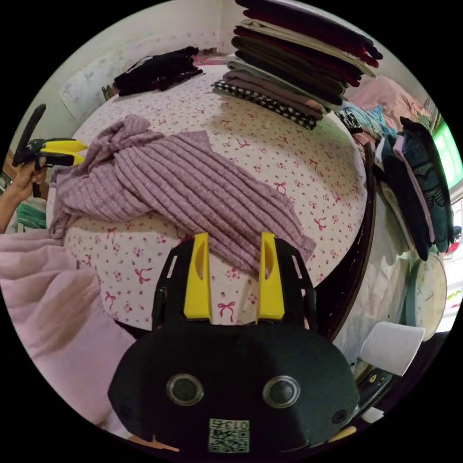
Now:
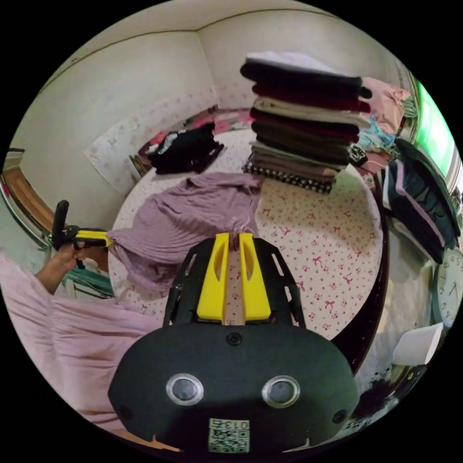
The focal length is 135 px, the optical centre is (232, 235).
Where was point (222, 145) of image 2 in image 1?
[200, 71]
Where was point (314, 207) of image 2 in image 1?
[289, 133]
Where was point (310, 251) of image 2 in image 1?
[272, 173]
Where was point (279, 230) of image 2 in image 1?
[234, 141]
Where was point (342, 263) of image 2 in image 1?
[315, 201]
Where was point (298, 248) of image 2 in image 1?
[256, 165]
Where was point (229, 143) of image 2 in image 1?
[210, 72]
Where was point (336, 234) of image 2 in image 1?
[312, 167]
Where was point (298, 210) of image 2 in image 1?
[267, 129]
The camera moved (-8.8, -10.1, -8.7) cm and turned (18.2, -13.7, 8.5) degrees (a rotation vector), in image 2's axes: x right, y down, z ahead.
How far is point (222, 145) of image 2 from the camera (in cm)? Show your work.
Same point in image 1: (200, 71)
Lens distortion: too large to triangulate
Depth by eye: about 69.4 cm
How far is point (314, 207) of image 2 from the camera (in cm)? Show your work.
Same point in image 1: (289, 133)
Lens distortion: too large to triangulate
Depth by eye: about 39.3 cm
